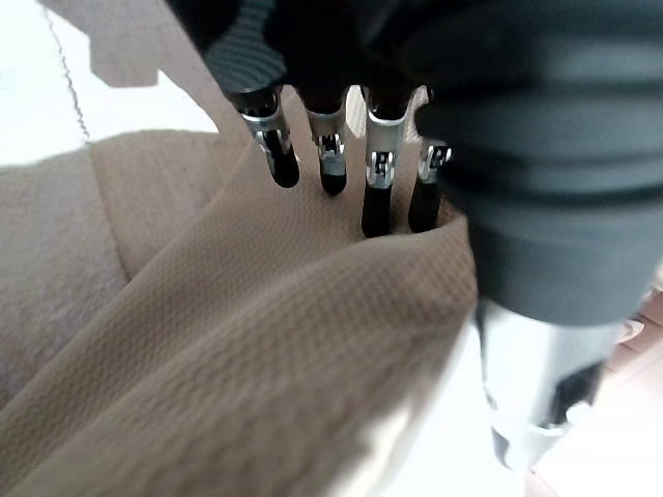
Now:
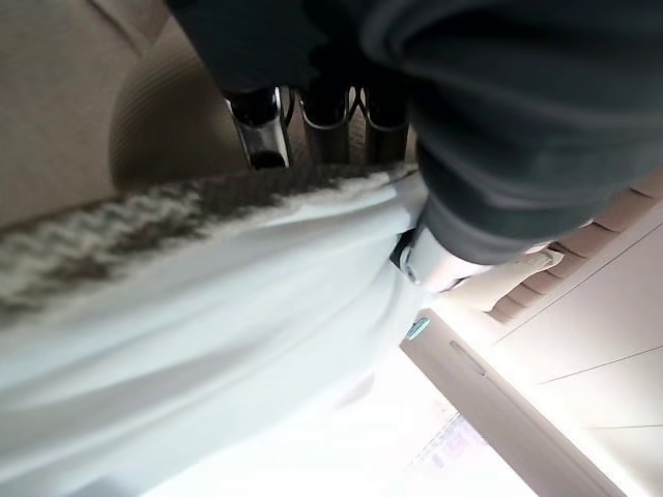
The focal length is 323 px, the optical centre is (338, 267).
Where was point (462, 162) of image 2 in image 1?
on the gripper
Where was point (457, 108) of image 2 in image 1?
on the gripper
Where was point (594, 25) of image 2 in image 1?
on the gripper
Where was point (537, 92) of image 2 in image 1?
on the gripper
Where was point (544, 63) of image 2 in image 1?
on the gripper
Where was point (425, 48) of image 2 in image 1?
on the gripper
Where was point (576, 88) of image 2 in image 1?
on the gripper
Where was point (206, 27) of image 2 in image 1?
on the gripper
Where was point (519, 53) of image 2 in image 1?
on the gripper
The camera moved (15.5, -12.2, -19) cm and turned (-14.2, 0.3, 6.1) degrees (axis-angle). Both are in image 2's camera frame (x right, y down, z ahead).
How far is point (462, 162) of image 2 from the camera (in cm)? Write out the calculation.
In image 1: it moves with the camera, so can't triangulate
Depth by eye: about 9.3 cm
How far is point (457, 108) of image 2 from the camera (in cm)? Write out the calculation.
In image 1: it moves with the camera, so can't triangulate
Depth by eye: about 8.2 cm
